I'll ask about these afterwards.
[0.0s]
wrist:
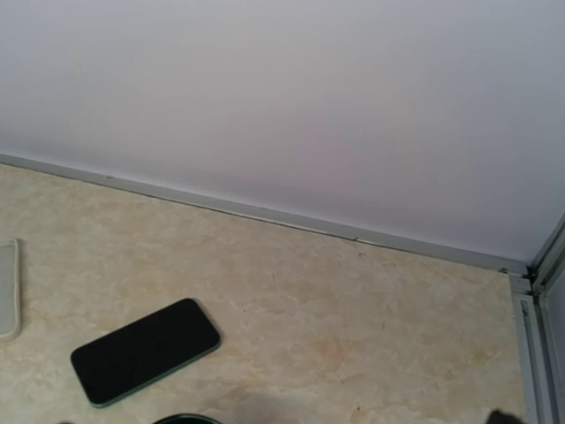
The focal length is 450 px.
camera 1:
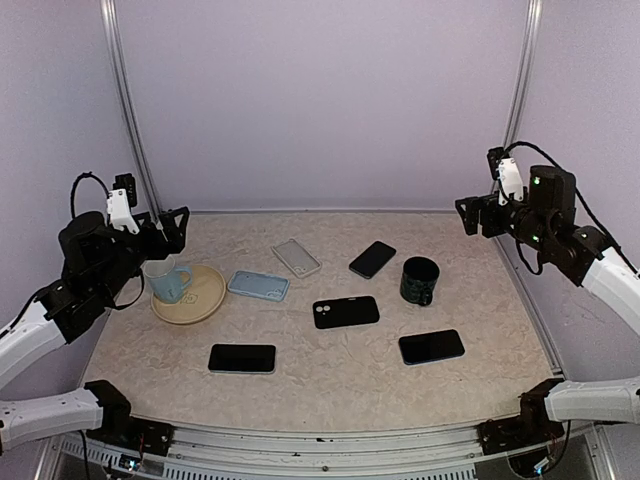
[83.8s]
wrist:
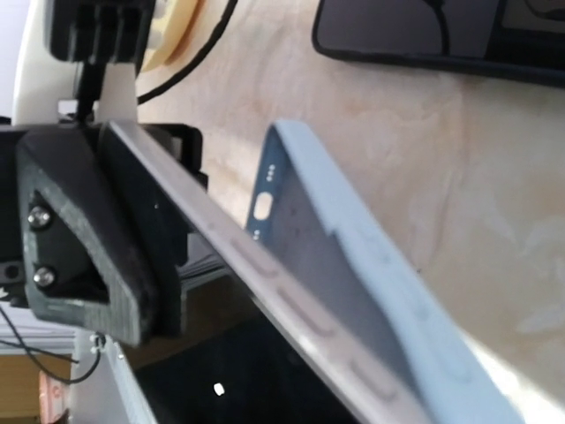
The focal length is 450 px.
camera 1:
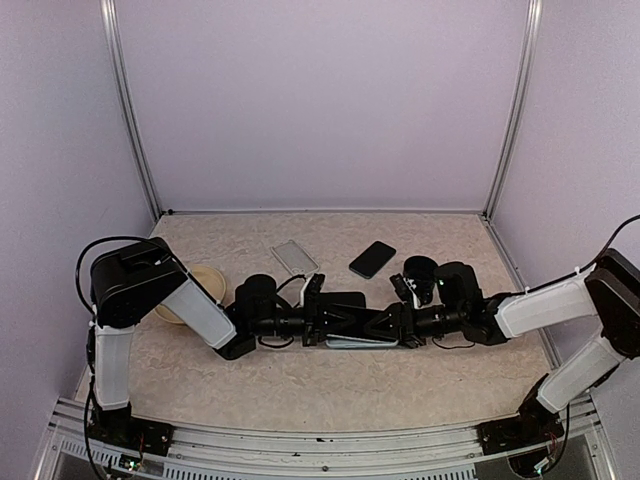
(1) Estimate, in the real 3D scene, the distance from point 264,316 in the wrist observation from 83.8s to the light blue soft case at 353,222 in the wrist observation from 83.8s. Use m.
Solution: 0.033 m.
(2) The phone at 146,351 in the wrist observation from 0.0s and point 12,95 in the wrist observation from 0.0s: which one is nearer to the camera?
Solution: The phone at 146,351 in the wrist observation from 0.0s.
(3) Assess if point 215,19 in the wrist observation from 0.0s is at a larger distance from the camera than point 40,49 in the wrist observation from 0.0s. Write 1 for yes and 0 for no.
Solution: 0
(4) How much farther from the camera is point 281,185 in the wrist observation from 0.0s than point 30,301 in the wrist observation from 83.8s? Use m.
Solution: 0.464 m.
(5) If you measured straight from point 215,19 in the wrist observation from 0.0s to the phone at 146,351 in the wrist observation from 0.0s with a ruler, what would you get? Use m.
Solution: 0.362 m.
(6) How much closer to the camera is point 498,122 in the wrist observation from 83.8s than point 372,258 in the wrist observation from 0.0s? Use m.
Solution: 0.423 m.
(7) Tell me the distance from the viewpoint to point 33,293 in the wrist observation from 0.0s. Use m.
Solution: 0.482 m.
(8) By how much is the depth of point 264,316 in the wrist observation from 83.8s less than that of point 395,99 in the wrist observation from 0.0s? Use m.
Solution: 0.424 m.
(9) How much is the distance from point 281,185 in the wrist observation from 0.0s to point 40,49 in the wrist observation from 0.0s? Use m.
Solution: 0.380 m.
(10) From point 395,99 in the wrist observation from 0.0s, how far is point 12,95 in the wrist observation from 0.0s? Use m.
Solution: 0.549 m.
